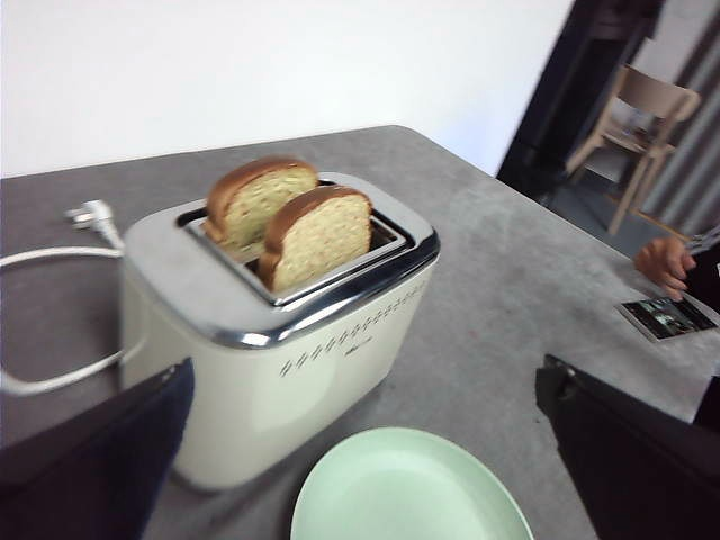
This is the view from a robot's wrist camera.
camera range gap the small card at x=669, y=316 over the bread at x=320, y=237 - 0.432 m
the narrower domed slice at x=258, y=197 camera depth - 0.392 m
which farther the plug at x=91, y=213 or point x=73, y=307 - The plug at x=91, y=213
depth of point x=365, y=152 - 1.051 m
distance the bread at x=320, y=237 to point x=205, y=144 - 0.591 m
